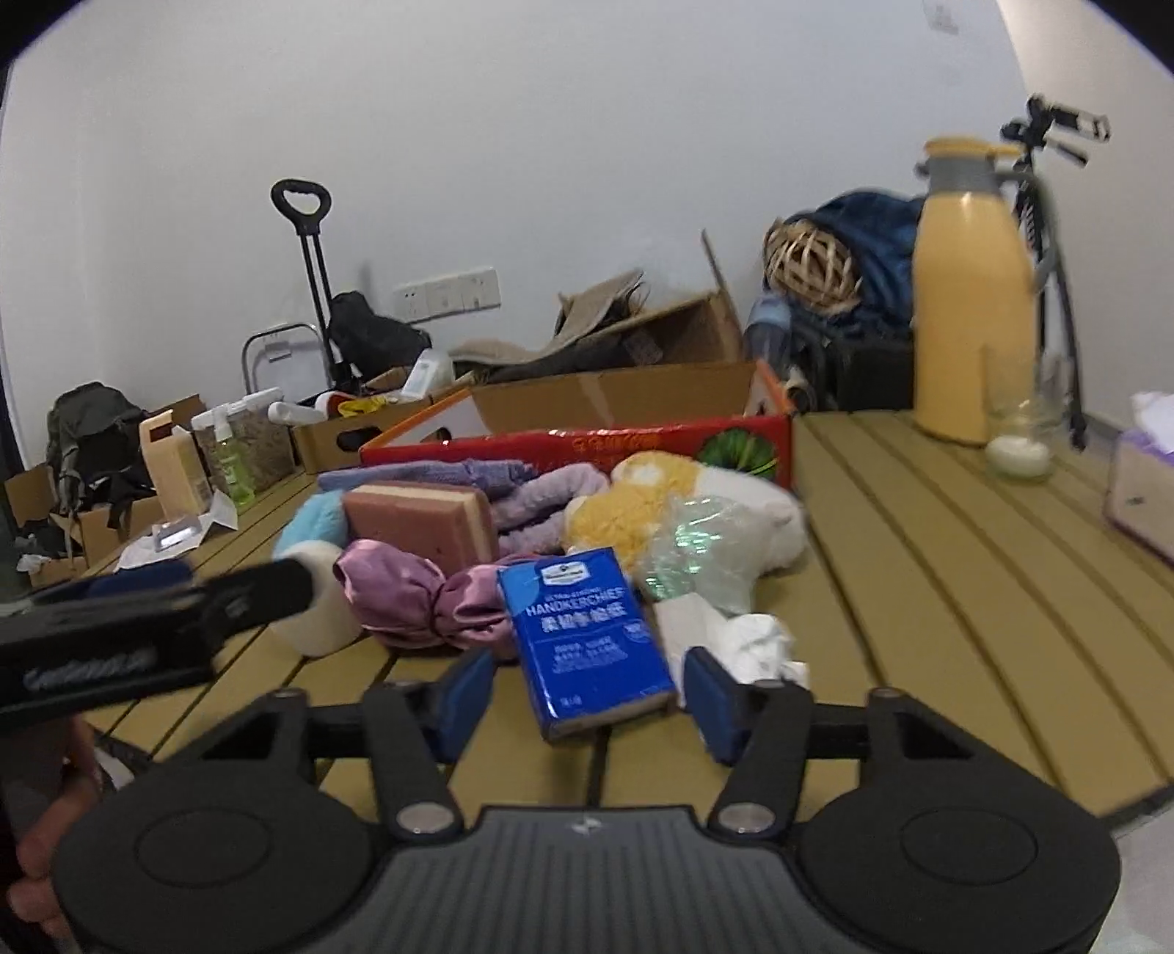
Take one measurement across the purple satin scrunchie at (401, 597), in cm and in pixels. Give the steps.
Real size ≈ 4.3 cm
Edges: (418, 647), (434, 563)
Size in the image = √((434 - 418)² + (647 - 563)²) = 86 px
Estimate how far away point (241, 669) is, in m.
0.27
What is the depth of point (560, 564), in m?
0.23
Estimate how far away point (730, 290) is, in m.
1.02
